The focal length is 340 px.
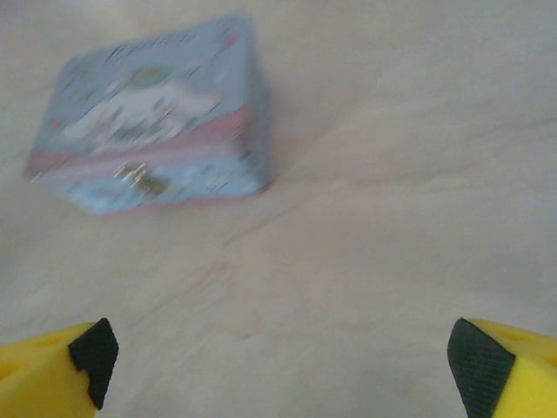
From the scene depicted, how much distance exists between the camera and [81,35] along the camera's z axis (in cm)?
46.8

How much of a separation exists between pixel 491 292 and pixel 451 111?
0.144 meters

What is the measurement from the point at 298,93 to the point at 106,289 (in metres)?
0.239

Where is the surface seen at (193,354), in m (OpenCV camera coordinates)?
(-0.056, 0.100, 0.235)

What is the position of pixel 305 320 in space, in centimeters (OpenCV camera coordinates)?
(2.0, 7.4, 22.7)

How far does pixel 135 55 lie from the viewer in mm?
278

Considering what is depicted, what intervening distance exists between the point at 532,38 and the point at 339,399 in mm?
321

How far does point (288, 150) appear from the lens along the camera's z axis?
29.3 centimetres

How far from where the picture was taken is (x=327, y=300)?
9.04 inches

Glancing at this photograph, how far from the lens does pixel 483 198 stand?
234 mm

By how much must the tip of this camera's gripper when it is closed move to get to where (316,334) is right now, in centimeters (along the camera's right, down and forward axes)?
(2.6, 4.6, 12.9)

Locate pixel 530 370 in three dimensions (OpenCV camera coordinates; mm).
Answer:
(49, 31, 65)

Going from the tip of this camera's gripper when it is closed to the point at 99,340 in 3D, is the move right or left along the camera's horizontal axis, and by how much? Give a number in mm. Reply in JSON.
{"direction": "left", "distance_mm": 47}

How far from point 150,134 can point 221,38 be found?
0.095 meters

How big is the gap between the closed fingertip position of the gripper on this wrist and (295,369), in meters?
0.140

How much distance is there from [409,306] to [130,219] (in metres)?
0.237

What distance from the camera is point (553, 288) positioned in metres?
0.201

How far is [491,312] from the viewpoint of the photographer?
20.3 centimetres

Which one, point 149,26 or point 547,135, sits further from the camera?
point 149,26

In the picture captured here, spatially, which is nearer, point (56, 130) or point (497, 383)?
point (497, 383)

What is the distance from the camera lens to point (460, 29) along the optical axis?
1.007 ft

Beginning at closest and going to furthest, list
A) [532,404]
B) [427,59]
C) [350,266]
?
[532,404] < [350,266] < [427,59]

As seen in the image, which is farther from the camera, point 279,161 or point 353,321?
point 279,161

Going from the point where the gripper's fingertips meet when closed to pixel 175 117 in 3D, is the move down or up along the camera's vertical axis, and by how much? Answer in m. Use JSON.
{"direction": "up", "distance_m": 0.099}

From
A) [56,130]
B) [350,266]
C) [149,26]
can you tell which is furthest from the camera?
[149,26]

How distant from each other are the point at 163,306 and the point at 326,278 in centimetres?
12.4

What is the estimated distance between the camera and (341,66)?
322mm
